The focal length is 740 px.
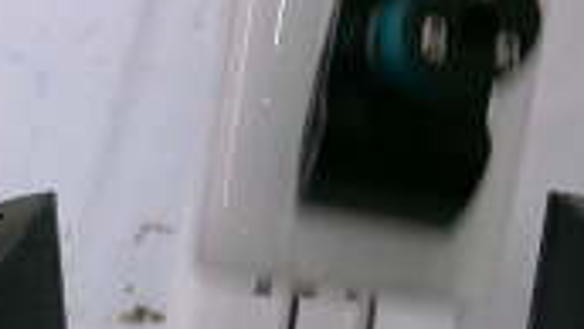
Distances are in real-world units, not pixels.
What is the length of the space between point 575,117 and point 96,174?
0.178 m

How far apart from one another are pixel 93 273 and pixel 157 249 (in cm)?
2.6

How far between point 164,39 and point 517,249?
0.538ft

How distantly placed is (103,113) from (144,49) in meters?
0.033

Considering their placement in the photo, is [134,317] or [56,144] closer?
[134,317]

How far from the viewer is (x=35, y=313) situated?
0.102 m

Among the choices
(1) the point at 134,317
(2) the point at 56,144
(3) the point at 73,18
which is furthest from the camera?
(3) the point at 73,18

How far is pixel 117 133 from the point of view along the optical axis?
29.4cm

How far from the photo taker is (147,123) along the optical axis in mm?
294

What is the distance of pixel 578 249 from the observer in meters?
0.111

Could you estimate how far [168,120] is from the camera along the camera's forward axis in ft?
0.962

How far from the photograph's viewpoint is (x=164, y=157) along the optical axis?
0.937 ft

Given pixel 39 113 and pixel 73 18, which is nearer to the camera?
pixel 39 113

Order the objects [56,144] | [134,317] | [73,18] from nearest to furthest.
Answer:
1. [134,317]
2. [56,144]
3. [73,18]

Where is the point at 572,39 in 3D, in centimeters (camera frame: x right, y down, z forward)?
(10.1, -4.5, 28.2)

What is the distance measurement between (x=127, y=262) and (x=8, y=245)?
7.07 inches

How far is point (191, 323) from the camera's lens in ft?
0.733

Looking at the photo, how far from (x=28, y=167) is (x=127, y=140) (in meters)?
0.043

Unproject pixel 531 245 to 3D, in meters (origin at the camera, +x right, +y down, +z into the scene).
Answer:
(0.079, 0.027, 0.249)

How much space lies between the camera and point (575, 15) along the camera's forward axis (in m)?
0.286

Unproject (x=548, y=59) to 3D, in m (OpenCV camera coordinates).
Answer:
(0.092, -0.037, 0.280)

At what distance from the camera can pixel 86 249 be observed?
0.896 feet
